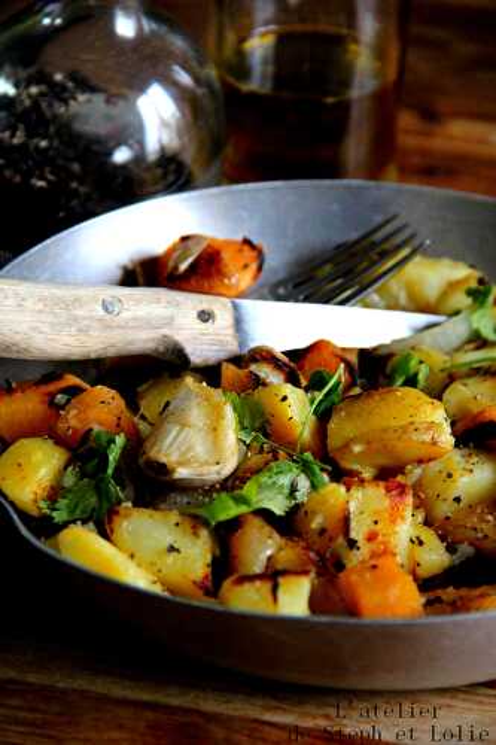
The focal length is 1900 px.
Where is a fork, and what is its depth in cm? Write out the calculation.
Location: (353, 265)
Edge pixels: (270, 298), (417, 236)
Span in the image = sqrt((417 - 270)**2 + (298 - 236)**2) = 160 px
Real span ~ 5.6 cm
Depth = focal length * real span / span in the image = 1900 * 5.6 / 160 = 66.5 cm
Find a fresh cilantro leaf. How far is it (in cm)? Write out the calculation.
Location: (259, 493)
Edge pixels: (189, 513), (307, 477)
Span in the image = sqrt((307 - 189)**2 + (513 - 477)**2) = 123 px
Real span ~ 3.5 cm
Depth = focal length * real span / span in the image = 1900 * 3.5 / 123 = 54.1 cm
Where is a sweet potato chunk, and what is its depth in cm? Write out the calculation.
Location: (204, 265)
Edge pixels: (136, 270), (262, 262)
Span in the image = sqrt((262 - 136)**2 + (270 - 262)**2) = 126 px
Real span ~ 4.2 cm
Depth = focal length * real span / span in the image = 1900 * 4.2 / 126 = 63.3 cm
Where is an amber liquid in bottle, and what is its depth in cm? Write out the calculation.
Location: (307, 108)
Edge pixels: (224, 90), (395, 124)
Span in the image = sqrt((395 - 224)**2 + (124 - 90)**2) = 174 px
Real span ~ 6.9 cm
Depth = focal length * real span / span in the image = 1900 * 6.9 / 174 = 75.3 cm
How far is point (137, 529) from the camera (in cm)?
52.4
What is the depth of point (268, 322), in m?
0.61
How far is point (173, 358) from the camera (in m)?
0.59
